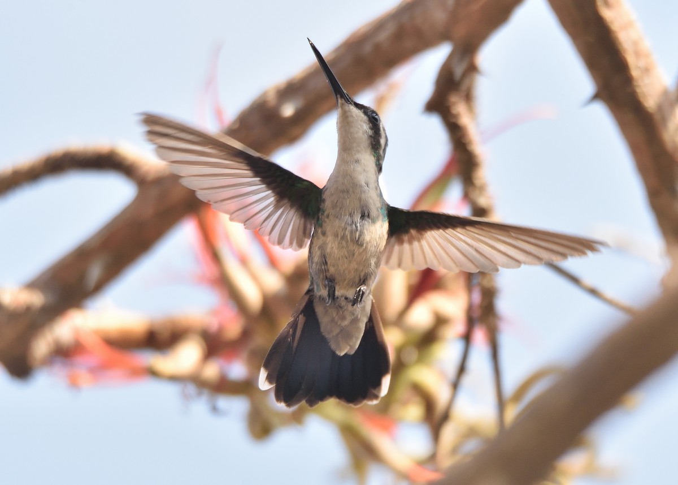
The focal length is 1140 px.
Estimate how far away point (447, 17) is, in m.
0.257
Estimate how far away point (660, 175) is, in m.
0.254
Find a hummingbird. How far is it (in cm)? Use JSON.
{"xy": [342, 243], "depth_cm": 24.0}
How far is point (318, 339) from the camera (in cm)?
25.1
